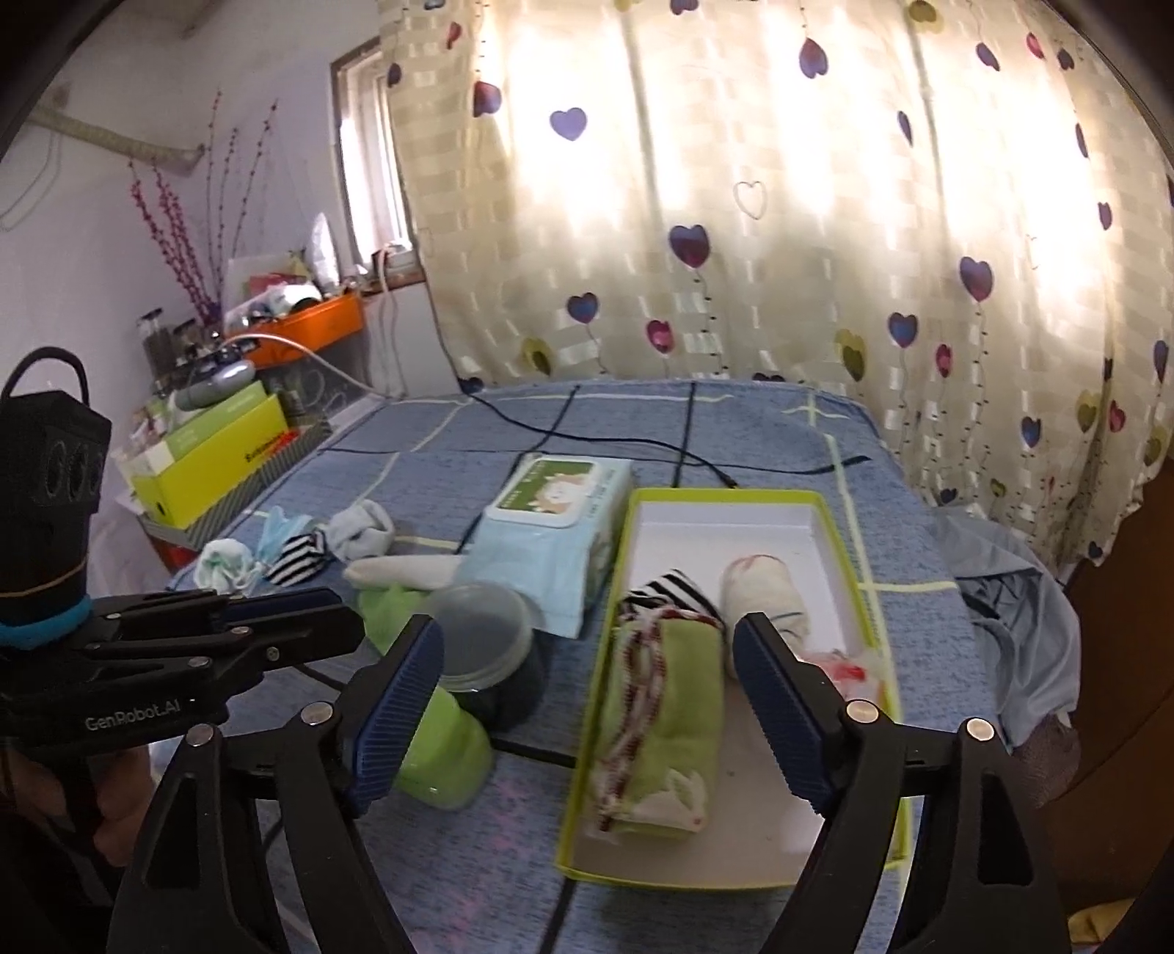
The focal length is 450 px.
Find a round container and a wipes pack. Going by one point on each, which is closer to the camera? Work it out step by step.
Round container: pixel (495, 664), depth ≈ 20.6 cm
Wipes pack: pixel (544, 541), depth ≈ 27.5 cm
Compare the depths: 20.6 < 27.5
Closer: round container
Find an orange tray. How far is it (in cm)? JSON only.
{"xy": [320, 326], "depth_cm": 64.7}
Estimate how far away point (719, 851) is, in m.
0.16
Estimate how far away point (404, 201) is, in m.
0.59
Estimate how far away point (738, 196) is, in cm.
43.4
